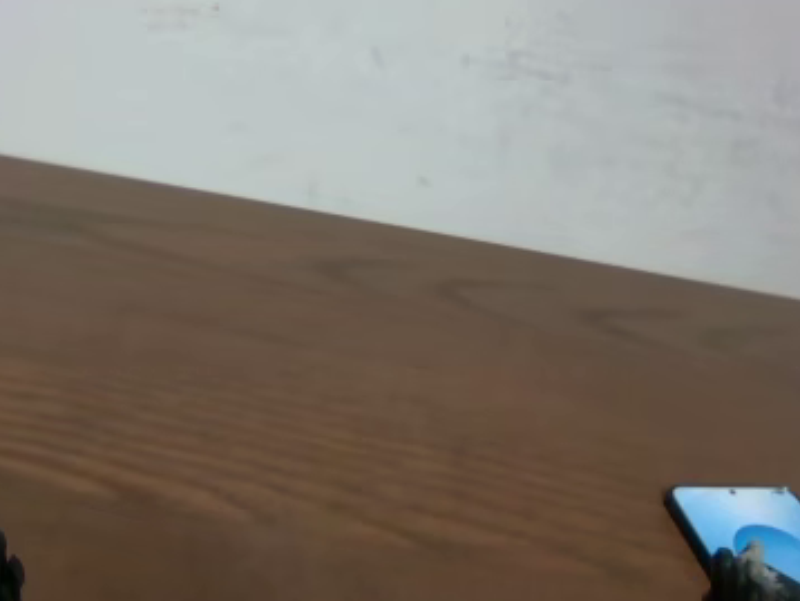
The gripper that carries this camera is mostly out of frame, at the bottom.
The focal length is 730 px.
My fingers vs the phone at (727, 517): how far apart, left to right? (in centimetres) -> 17.8cm right
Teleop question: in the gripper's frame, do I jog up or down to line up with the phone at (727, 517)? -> down
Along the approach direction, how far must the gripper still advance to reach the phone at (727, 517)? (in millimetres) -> 212mm
